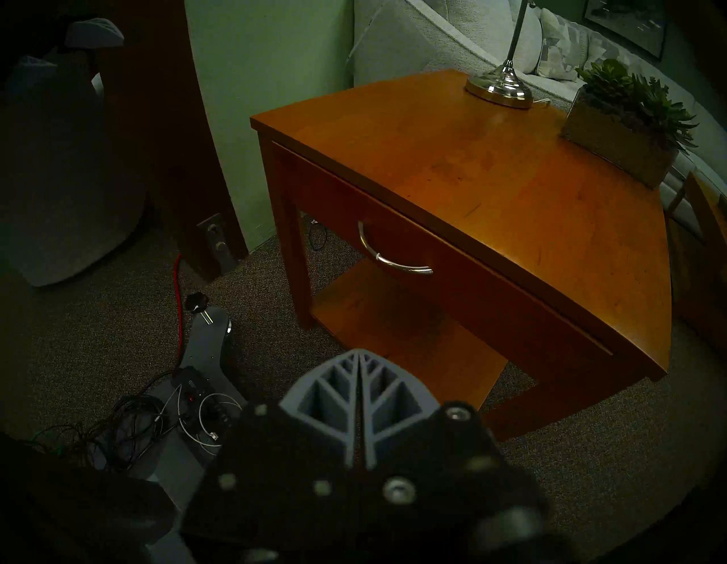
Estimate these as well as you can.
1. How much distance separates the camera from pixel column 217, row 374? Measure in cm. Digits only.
64.8
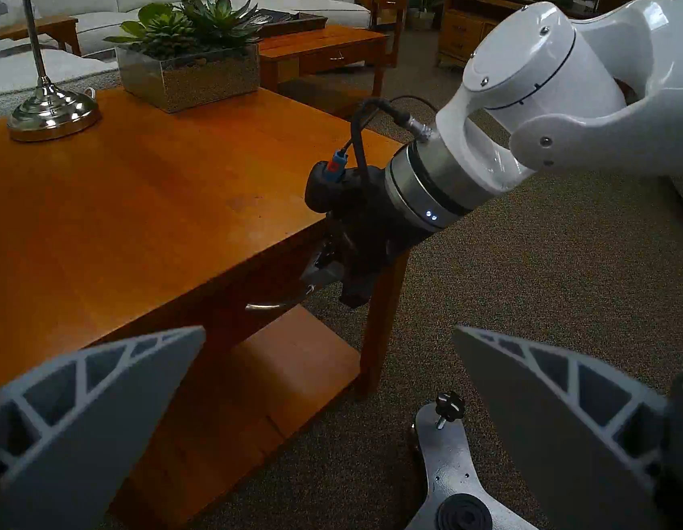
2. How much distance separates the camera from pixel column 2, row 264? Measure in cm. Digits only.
32.3
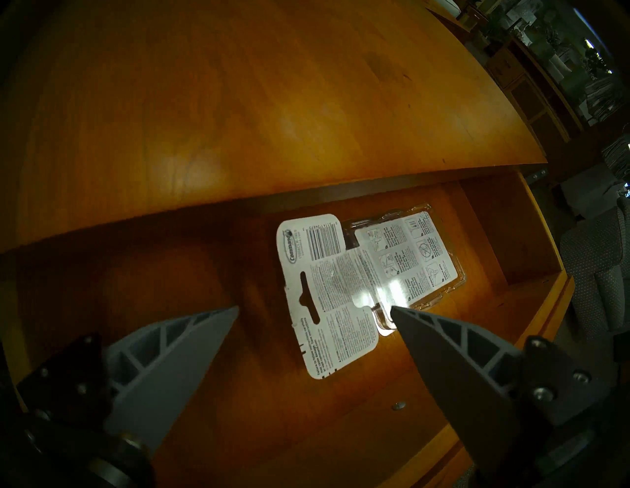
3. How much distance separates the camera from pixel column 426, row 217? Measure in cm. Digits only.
22.1
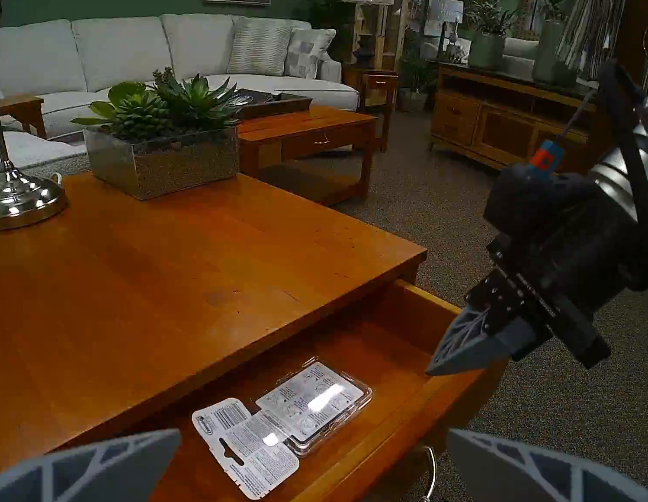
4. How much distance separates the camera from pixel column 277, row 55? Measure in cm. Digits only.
329.0
